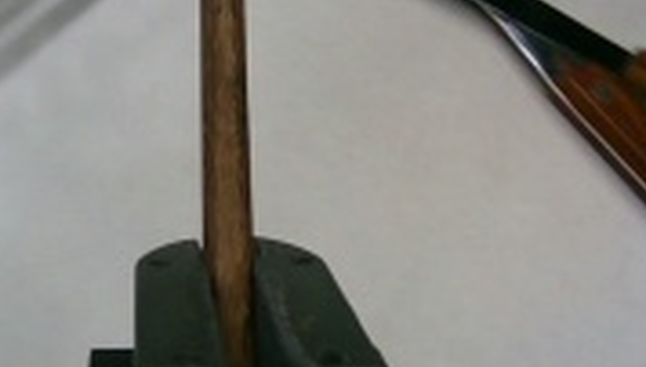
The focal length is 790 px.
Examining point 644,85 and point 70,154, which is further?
point 644,85

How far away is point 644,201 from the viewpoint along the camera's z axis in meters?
0.238

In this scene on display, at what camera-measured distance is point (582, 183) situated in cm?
23.7

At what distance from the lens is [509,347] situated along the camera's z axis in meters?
0.208

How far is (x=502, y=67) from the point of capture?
25.1 cm

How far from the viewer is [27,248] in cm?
18.7

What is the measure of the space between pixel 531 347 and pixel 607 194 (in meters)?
0.053

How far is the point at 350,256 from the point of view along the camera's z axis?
8.23 inches

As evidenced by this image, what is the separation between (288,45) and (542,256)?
0.299 feet

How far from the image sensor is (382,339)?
200 mm

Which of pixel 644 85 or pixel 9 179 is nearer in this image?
pixel 9 179

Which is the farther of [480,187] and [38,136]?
[480,187]

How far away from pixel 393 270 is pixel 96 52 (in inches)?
4.00

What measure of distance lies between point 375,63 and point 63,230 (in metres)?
0.104

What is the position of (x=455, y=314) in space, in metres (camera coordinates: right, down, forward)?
(0.032, 0.033, 0.209)

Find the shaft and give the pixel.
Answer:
(226,143)

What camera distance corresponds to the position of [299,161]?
0.718ft

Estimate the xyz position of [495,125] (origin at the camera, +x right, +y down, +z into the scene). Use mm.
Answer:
(47, -16, 240)
